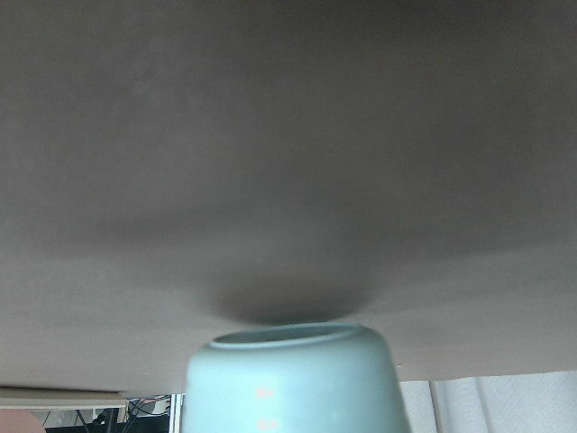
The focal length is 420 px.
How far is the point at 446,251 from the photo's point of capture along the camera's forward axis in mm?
81

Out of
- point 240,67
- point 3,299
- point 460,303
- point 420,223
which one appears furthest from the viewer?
point 460,303

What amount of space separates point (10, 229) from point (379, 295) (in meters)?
0.083

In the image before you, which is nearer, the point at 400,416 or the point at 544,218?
the point at 544,218

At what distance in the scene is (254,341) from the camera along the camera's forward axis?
0.128 m

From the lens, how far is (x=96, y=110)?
0.129 feet

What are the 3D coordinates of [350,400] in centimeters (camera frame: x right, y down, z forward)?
(1.3, 3.9, 8.9)

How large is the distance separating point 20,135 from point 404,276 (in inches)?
3.07

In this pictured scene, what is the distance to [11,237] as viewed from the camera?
0.066 meters

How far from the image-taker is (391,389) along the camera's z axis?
0.328ft

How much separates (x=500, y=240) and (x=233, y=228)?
4.9 centimetres

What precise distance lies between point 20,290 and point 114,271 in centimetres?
2.6

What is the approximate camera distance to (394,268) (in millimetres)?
89

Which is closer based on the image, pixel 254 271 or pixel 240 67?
pixel 240 67

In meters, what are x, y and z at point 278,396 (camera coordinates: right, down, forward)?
(-0.002, 0.037, 0.088)

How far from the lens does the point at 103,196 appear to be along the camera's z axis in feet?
0.179

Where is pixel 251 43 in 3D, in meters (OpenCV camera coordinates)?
(-0.003, -0.014, 0.033)

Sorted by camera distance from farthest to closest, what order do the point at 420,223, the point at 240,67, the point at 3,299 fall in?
the point at 3,299
the point at 420,223
the point at 240,67

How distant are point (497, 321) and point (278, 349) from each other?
0.335 ft

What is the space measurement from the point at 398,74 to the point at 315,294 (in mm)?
77

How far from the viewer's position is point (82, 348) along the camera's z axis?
172 millimetres

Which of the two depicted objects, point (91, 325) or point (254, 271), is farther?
point (91, 325)

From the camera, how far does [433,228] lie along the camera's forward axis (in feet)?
0.229
